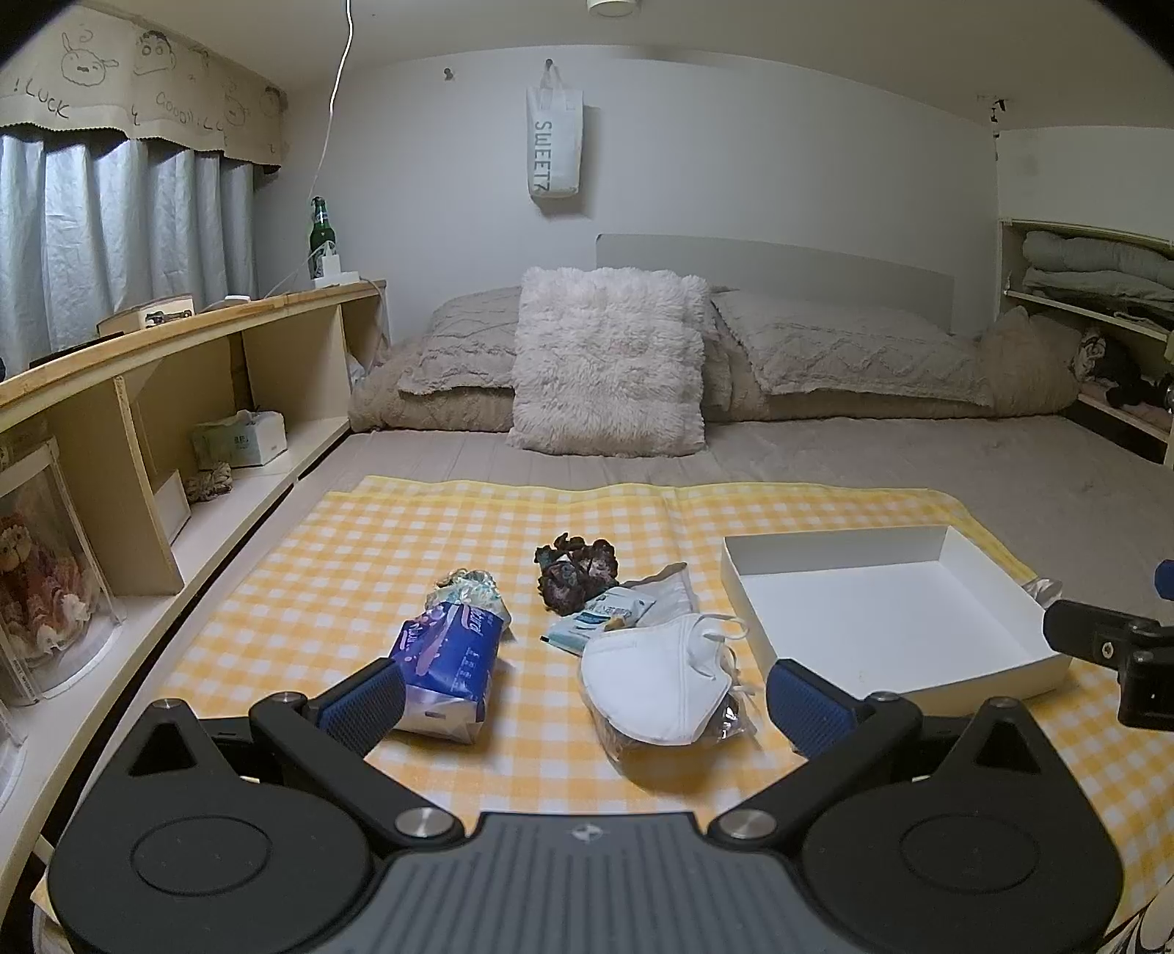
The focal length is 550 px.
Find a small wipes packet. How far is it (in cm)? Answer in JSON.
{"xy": [602, 613], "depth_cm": 53.2}
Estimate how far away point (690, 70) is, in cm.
103.3
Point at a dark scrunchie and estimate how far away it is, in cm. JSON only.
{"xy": [574, 563], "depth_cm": 56.6}
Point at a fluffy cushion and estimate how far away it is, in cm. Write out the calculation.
Pixel: (610, 359)
Endpoints: (514, 360), (703, 364)
Size in the image = sqrt((703 - 514)^2 + (364 - 360)^2) = 189 px
True size ≈ 35.3 cm
Distance from the camera = focal length * true size / size in the image = 550 * 35.3 / 189 = 102.7 cm
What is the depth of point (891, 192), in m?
1.21
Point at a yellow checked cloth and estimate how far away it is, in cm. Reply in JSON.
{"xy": [352, 557], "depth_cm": 62.1}
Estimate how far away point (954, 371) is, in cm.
110.8
